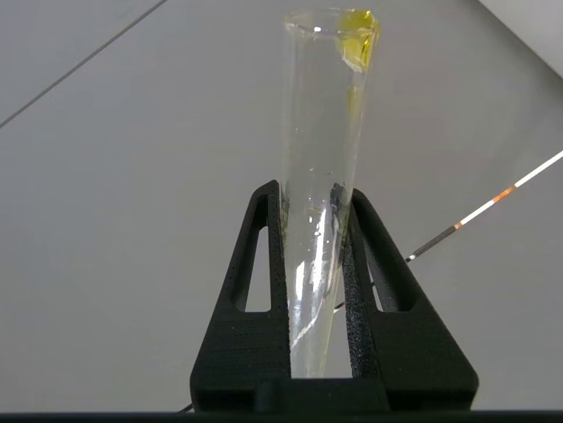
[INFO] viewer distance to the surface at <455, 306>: 32.9 cm
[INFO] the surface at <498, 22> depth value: 36.2 cm
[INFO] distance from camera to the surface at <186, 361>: 37.5 cm
